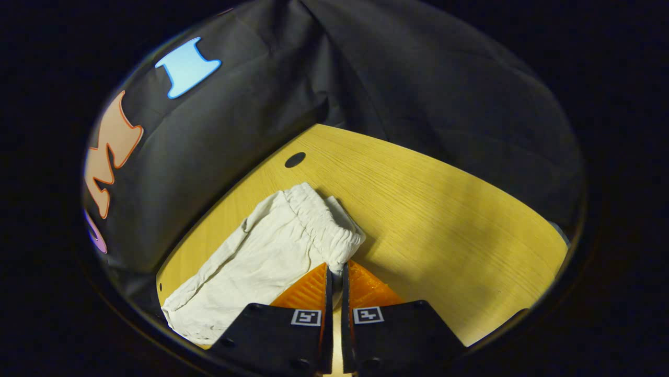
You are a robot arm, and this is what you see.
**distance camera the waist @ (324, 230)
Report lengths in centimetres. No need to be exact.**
The waist @ (324, 230) sits about 16 cm away.

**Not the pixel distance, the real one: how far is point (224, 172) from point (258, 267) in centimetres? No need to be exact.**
My estimate is 33 cm.

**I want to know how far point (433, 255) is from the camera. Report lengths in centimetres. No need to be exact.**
13 cm from the camera.

